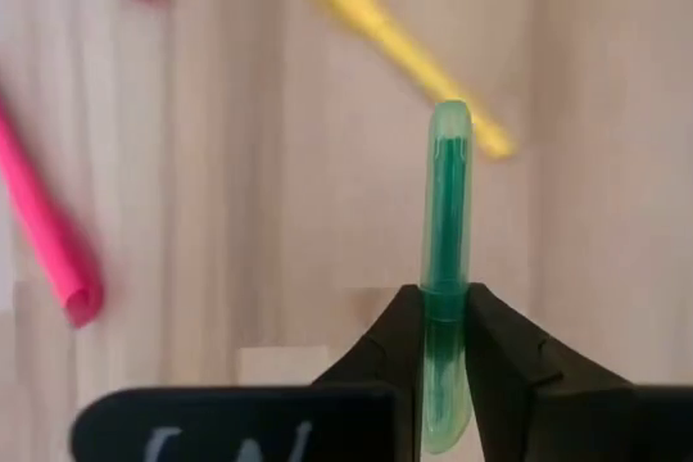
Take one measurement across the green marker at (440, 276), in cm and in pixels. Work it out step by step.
Real size ≈ 1.0 cm
Opposite edges: (421, 276), (465, 276)
Size in pixels = 465 - 421 = 44 px
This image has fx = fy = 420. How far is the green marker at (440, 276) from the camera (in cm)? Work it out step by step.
Distance = focal length * real size / size in pixels = 420 * 1.0 / 44 = 9.5 cm
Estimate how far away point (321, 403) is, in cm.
3.5
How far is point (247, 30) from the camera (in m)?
0.182
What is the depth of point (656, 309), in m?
0.195
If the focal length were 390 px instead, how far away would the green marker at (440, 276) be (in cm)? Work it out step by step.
Distance = focal length * real size / size in pixels = 390 * 1.0 / 44 = 8.9 cm
